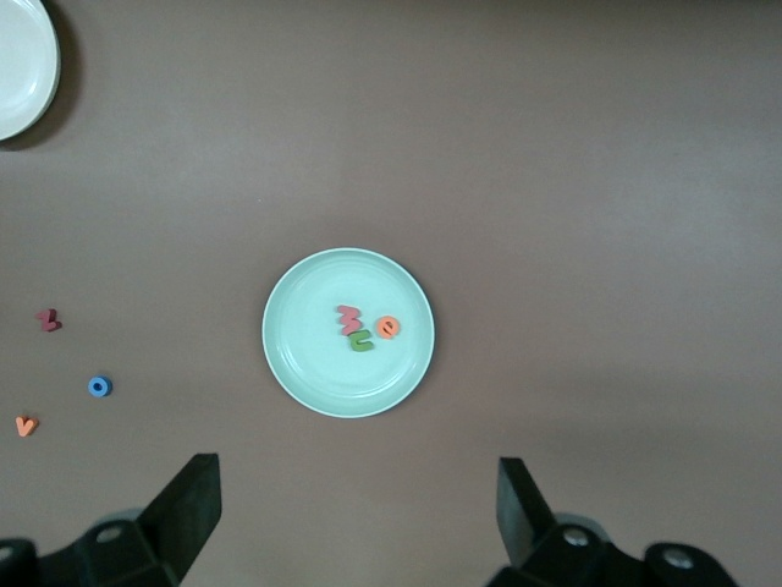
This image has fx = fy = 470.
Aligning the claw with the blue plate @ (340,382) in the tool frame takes 5cm to the left and 9cm down.
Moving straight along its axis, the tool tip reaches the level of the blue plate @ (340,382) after 40cm.
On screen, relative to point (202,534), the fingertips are higher.
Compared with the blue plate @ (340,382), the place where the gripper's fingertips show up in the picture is lower.
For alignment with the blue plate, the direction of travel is left.
